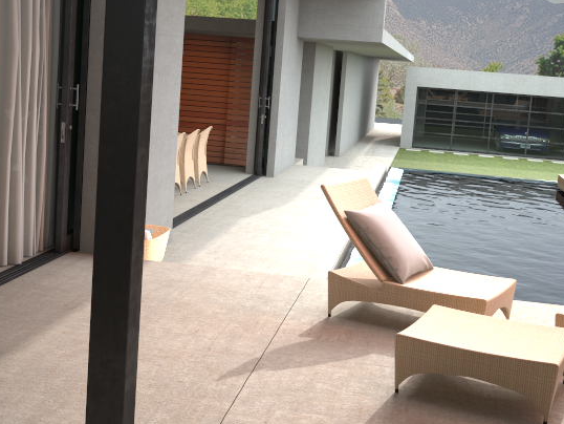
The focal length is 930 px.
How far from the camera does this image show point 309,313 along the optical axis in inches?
233

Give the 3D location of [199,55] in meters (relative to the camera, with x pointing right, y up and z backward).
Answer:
(-1.76, 3.36, -19.70)

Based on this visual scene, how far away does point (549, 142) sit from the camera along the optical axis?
102 feet

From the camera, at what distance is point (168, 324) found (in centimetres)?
543

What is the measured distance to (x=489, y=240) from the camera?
35.5 ft

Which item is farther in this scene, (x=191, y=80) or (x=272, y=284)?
(x=191, y=80)

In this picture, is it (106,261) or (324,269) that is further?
(324,269)

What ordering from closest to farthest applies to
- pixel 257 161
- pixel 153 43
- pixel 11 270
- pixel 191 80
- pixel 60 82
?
pixel 153 43, pixel 11 270, pixel 60 82, pixel 257 161, pixel 191 80

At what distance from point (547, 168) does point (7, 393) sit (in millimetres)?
25571

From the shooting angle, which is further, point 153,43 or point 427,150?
point 427,150

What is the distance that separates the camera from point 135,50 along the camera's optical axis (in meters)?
2.74

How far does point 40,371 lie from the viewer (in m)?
4.51

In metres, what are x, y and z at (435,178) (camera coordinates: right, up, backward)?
(2.79, 0.60, -16.85)

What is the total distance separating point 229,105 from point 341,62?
29.3 ft

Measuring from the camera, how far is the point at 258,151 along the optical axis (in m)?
15.2

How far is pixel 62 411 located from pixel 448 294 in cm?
244

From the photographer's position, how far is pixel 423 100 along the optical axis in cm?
3169

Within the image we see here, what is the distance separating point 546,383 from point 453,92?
2804 centimetres

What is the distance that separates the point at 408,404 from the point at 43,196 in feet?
11.8

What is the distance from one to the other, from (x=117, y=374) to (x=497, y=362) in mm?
2102

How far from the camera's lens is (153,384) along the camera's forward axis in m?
4.44

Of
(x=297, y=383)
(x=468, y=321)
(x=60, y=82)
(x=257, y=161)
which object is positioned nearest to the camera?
(x=297, y=383)

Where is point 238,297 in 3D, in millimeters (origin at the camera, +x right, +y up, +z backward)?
(-289, -566, -6174)
